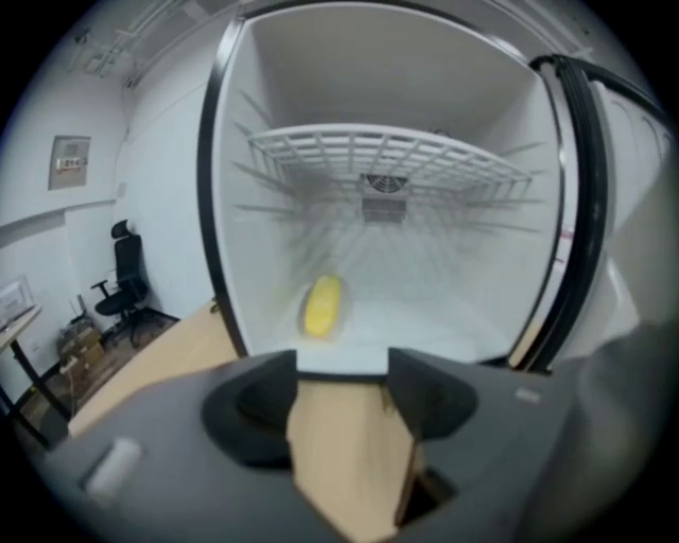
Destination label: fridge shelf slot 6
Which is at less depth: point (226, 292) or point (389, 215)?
Point (226, 292)

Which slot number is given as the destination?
The destination is slot 6.

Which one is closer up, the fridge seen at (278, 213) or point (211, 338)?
The fridge seen at (278, 213)

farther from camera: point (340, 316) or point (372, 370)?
Point (340, 316)

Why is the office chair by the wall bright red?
It's black, not red.

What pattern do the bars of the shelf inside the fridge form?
Grid

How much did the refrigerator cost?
The photo can't tell me that.

